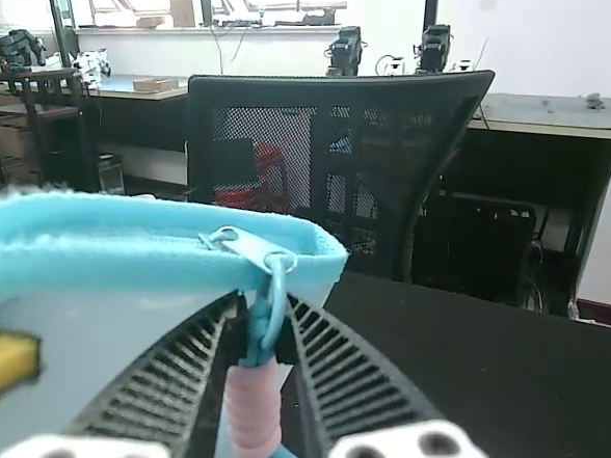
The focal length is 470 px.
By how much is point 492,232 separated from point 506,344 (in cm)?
106.0

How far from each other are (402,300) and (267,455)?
0.997 ft

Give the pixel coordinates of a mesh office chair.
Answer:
(380, 164)

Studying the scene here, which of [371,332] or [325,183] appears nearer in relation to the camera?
[371,332]

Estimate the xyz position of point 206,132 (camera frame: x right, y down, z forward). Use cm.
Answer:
(-14.4, -14.0, 67.6)

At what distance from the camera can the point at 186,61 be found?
7.569 ft

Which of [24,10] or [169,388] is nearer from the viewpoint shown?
[169,388]

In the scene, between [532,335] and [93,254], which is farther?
[532,335]

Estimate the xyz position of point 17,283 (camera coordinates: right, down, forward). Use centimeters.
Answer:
(-7.2, 1.3, 11.6)

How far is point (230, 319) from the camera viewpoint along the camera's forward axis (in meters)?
0.12

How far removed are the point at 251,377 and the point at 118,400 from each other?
0.06m

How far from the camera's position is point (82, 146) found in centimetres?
212.2

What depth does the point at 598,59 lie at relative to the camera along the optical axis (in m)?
1.39

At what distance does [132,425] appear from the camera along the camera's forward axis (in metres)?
0.08

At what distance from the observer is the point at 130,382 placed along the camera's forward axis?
0.09 metres

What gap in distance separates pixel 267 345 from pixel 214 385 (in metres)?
0.03

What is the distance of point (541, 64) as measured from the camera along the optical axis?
1.48m

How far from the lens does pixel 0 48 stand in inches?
80.06
